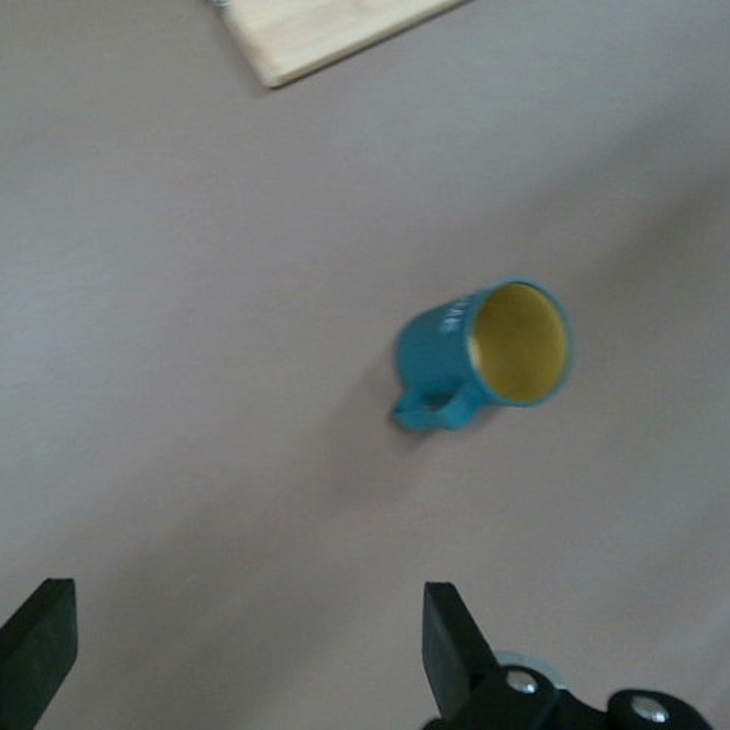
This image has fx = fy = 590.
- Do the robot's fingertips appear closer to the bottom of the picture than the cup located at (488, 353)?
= yes
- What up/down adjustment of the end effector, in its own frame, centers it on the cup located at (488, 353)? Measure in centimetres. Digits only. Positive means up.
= 5.2
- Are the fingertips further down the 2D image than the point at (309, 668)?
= no
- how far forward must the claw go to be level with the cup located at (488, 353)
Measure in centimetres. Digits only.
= 26.6
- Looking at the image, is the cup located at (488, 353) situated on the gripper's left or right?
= right
